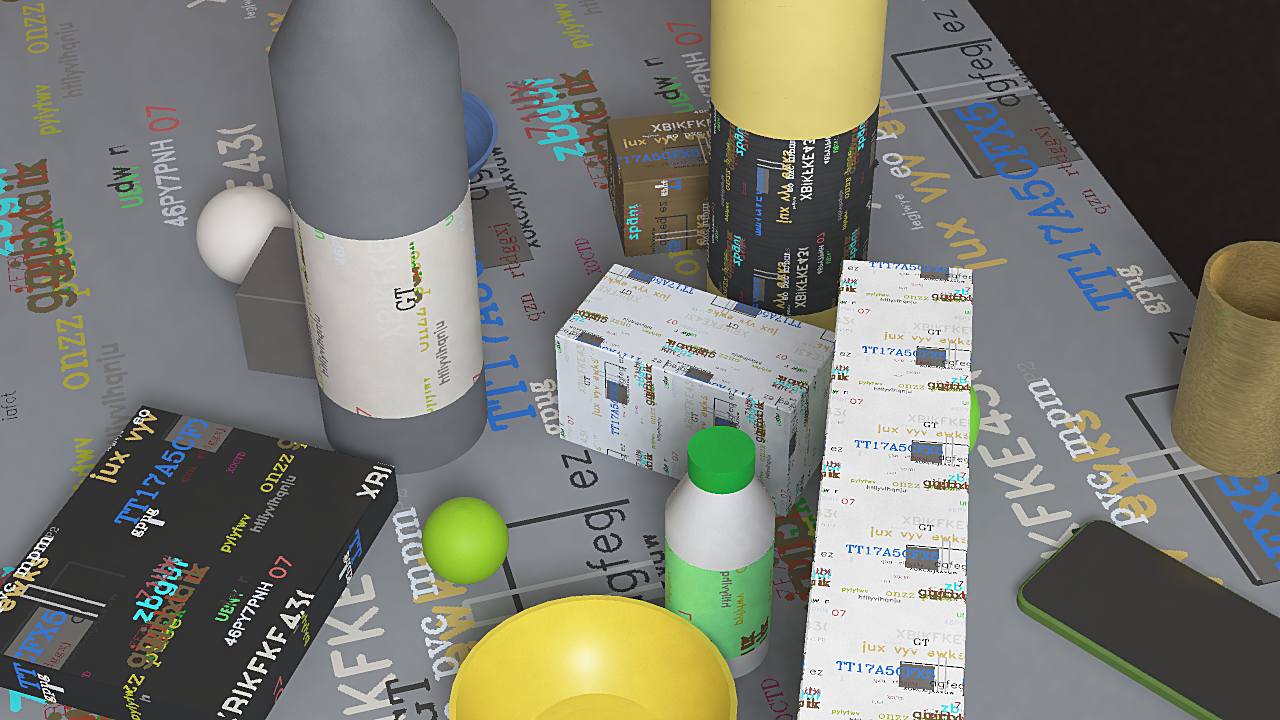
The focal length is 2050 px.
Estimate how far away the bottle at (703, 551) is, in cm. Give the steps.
True size ≈ 4.9 cm
Endpoints: (665, 550), (773, 554)
Size in the image = √((773 - 665)² + (554 - 550)²) = 108 px
Distance = focal length × true size / size in the image = 2050 × 4.9 / 108 = 93.0 cm
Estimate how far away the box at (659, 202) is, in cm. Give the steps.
True size ≈ 8.3 cm
Endpoints: (657, 115), (661, 252)
Size in the image = √((661 - 657)² + (252 - 115)²) = 137 px
Distance = focal length × true size / size in the image = 2050 × 8.3 / 137 = 124.2 cm
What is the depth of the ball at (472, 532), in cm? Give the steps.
True size ≈ 4.1 cm
Endpoints: (434, 571), (495, 510)
Size in the image = √((495 - 434)² + (571 - 510)²) = 86 px
Distance = focal length × true size / size in the image = 2050 × 4.1 / 86 = 97.7 cm
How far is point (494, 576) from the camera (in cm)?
101.8
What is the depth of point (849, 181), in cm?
105.8
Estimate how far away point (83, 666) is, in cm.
94.4
